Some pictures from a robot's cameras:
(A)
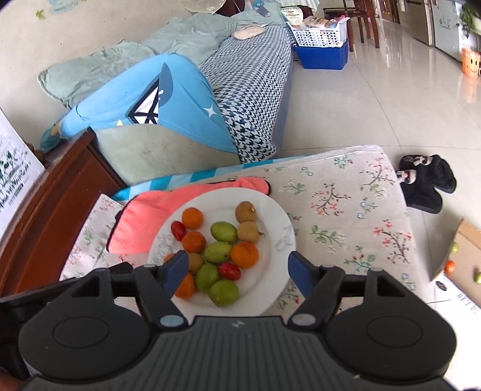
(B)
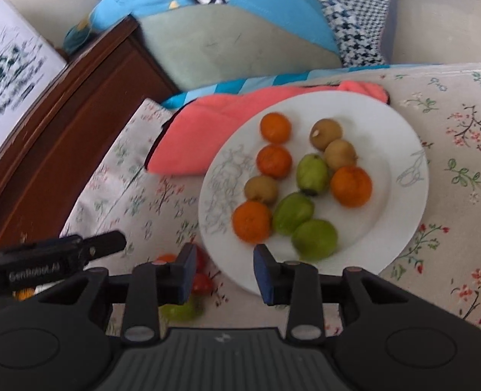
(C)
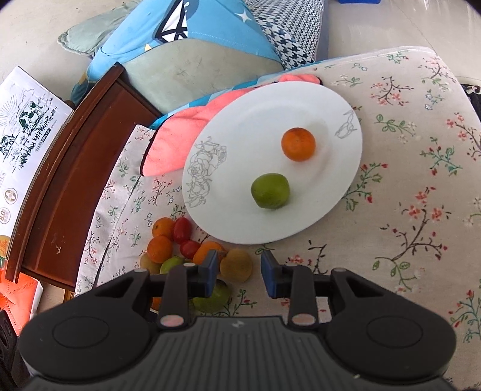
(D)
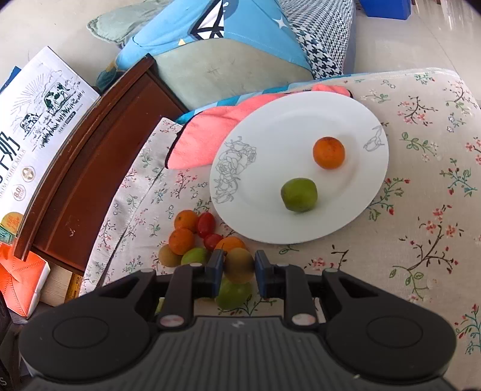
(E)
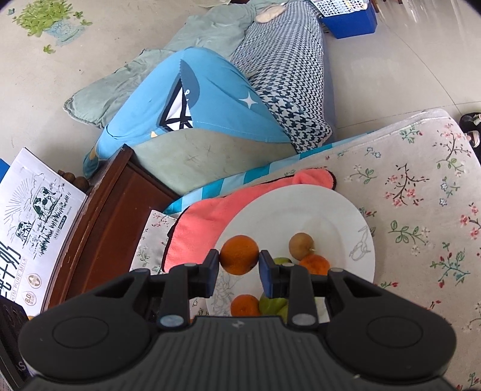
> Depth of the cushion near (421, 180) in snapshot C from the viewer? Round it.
about 0.14 m
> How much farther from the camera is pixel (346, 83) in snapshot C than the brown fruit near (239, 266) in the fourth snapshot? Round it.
0.10 m
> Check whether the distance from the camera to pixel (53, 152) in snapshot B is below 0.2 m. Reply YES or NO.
NO
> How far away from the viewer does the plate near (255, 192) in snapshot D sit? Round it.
about 0.24 m
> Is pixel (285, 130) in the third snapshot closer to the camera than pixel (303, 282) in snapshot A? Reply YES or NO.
NO
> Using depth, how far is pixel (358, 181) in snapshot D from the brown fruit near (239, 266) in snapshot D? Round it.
about 0.13 m
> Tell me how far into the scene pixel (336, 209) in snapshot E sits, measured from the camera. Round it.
about 0.22 m
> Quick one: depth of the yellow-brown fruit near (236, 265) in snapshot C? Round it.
about 0.17 m
